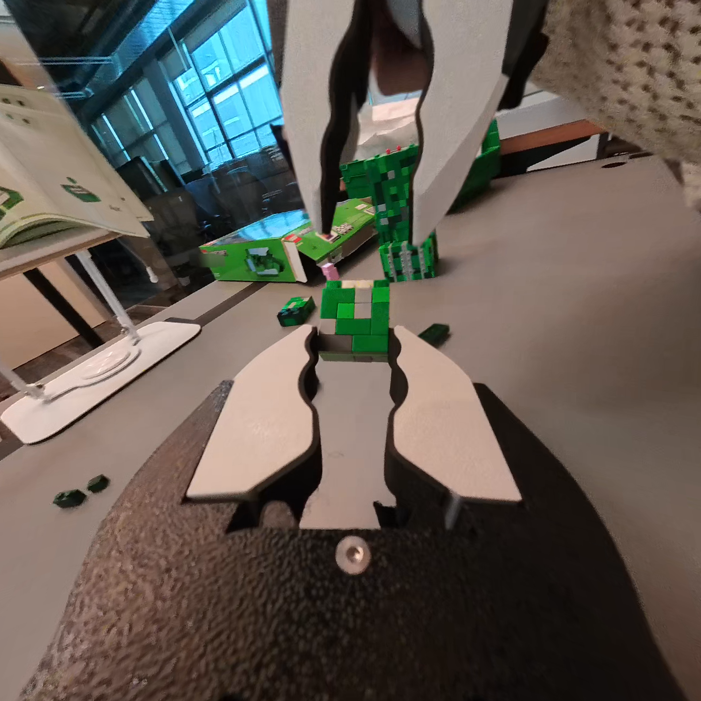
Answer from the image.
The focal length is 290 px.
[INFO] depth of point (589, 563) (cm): 5.2
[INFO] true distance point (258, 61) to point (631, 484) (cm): 577.8
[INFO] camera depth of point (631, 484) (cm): 14.2
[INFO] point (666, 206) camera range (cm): 37.0
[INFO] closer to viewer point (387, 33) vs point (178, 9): point (387, 33)
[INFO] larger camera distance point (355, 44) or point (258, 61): point (258, 61)
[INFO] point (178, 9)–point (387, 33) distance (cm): 575.5
